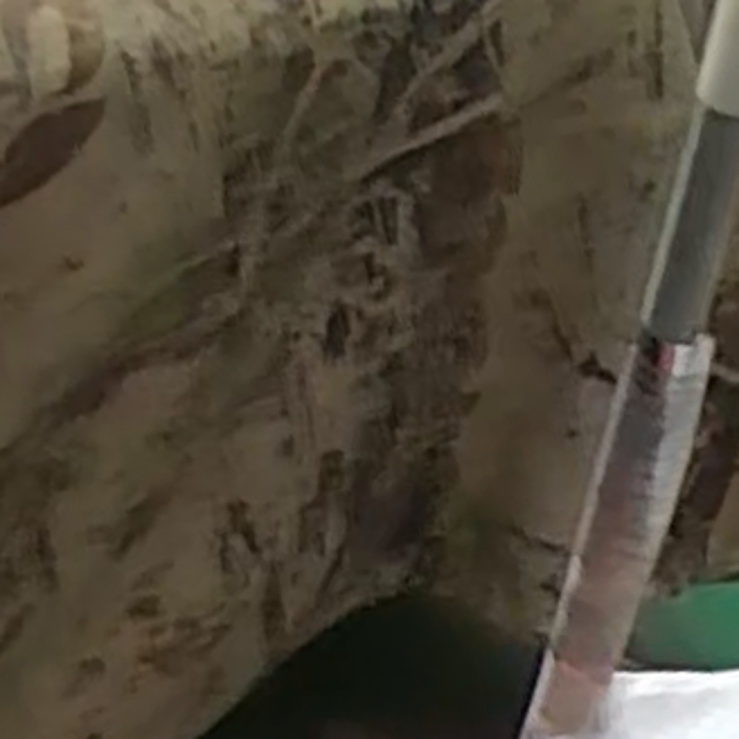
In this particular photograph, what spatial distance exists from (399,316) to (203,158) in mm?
173

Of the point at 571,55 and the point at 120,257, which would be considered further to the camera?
the point at 571,55

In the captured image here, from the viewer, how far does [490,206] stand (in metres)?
0.84

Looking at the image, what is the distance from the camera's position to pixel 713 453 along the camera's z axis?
0.99 m

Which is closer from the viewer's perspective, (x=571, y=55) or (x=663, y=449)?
(x=663, y=449)

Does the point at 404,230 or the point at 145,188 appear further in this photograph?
the point at 404,230

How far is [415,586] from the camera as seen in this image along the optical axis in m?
1.08

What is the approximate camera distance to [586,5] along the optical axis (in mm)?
811

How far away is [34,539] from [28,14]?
28.1 cm

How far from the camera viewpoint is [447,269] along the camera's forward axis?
85.5 cm

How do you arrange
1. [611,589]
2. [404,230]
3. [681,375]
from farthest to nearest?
1. [404,230]
2. [611,589]
3. [681,375]

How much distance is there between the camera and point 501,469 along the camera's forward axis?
101.8 cm

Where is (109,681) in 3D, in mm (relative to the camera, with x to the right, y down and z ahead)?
(-150, 180, 865)

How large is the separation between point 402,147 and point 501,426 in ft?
0.90

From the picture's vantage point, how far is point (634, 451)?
0.25 meters

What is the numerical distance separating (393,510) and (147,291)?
0.31m

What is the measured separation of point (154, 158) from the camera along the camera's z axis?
0.69 metres

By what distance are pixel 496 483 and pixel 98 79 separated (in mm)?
470

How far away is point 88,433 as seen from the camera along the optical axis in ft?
2.50

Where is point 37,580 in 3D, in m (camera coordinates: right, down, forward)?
(-0.180, 0.114, 0.807)

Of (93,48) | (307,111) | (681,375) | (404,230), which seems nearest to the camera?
(681,375)

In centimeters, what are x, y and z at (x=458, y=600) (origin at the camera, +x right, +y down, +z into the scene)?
(6.5, 16.8, 108.2)

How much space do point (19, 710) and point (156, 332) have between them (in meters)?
0.26
